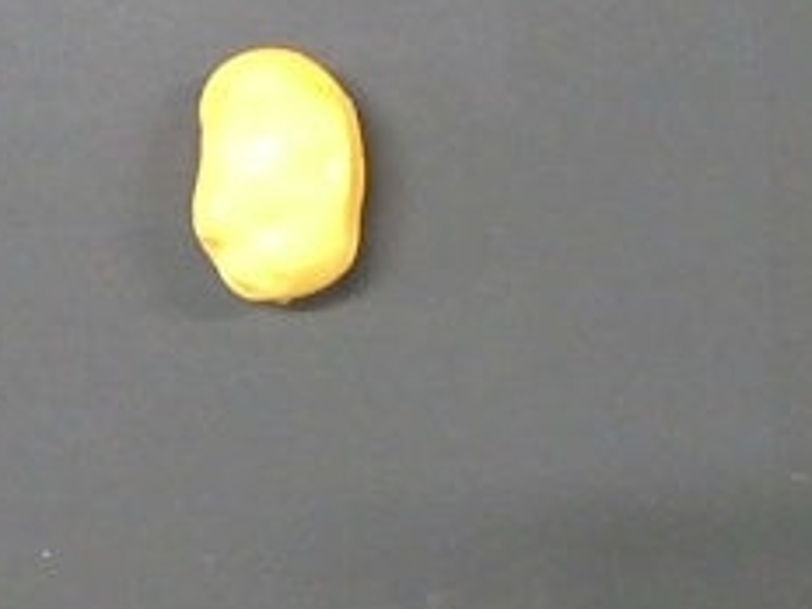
How wide should I open the fingers to get around the yellow potato?

6.1 cm.

Check the length of the yellow potato.

9.4 cm.

